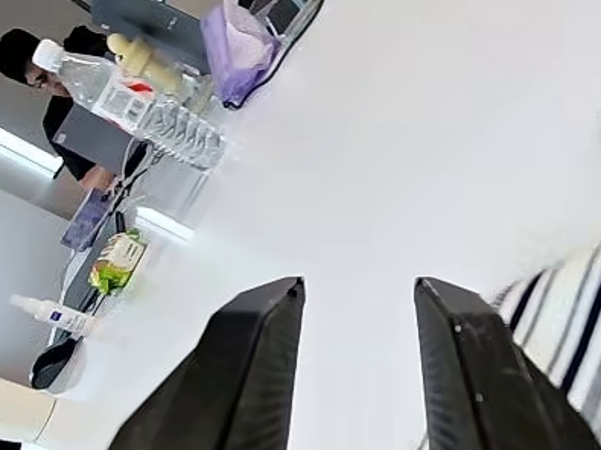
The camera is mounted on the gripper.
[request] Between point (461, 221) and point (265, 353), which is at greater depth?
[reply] That's point (461, 221).
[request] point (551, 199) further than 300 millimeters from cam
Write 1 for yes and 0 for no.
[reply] 0
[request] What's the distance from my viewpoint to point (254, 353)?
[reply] Around 68 millimeters.
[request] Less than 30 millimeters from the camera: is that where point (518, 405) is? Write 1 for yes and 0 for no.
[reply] 0
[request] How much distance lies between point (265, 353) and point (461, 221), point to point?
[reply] Approximately 147 millimeters.
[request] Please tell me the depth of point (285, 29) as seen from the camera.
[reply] 665 millimeters or so.
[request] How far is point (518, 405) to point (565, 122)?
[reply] ~159 millimeters
